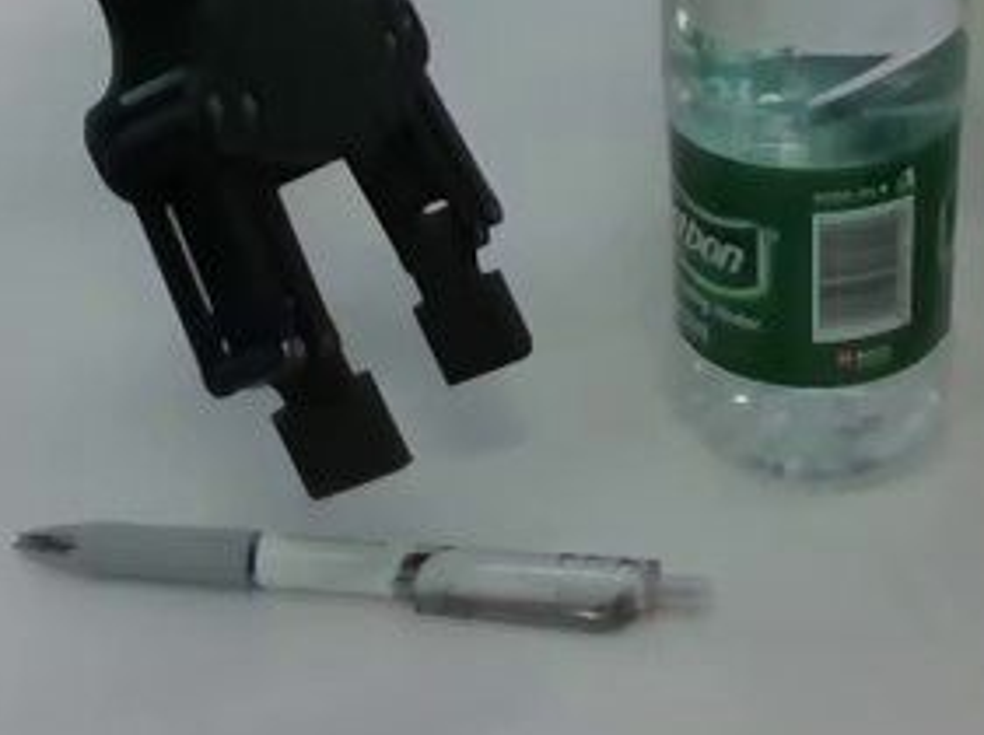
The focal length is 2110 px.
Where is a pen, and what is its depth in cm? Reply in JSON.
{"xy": [355, 568], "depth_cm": 44.1}
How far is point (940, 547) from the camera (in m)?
0.438
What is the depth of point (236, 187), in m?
0.376
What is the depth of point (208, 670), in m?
0.427
